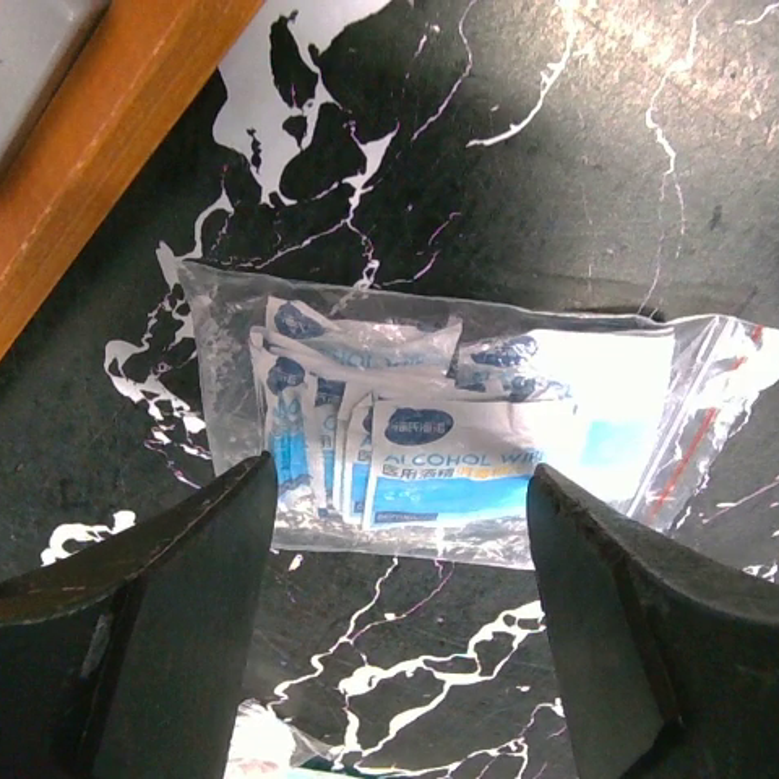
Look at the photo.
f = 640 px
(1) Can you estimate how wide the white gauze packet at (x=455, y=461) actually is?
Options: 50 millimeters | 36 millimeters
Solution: 50 millimeters
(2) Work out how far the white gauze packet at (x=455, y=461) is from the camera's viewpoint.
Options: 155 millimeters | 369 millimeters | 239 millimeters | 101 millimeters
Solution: 155 millimeters
